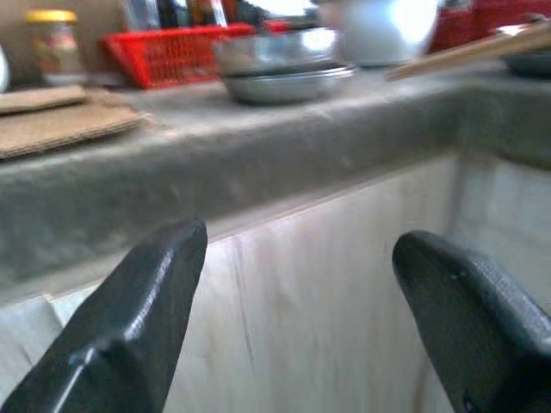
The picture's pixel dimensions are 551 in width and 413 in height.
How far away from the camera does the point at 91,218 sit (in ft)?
0.824

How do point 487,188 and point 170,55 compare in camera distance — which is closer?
point 487,188

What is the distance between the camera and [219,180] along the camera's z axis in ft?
0.955

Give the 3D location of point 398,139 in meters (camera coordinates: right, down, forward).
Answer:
(0.133, -0.072, 0.384)

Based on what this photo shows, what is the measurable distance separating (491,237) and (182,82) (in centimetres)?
52.2

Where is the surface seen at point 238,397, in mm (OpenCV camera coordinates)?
(-47, 230, 416)

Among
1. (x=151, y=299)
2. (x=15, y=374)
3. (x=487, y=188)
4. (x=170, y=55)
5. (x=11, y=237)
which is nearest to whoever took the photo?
(x=151, y=299)

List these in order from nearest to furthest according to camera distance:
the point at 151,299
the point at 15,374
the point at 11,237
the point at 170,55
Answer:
1. the point at 151,299
2. the point at 11,237
3. the point at 15,374
4. the point at 170,55

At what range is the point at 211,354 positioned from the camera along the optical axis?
36.4cm

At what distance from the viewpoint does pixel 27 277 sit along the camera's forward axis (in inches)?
9.69

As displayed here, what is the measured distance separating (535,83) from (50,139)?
47.3 centimetres

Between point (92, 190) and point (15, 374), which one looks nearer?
point (92, 190)

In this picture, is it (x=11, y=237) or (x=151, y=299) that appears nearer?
(x=151, y=299)

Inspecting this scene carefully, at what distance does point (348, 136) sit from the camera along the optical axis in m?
0.344

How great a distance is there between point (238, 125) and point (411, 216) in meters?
0.266

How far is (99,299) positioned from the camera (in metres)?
0.062

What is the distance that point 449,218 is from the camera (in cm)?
49.3

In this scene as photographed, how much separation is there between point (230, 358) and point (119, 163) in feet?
0.806

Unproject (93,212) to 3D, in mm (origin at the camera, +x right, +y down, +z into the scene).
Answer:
(-132, 5, 250)

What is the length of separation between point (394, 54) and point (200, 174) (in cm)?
46.4

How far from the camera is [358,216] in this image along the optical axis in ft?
1.298

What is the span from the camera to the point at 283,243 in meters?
0.354

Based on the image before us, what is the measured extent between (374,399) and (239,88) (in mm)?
567
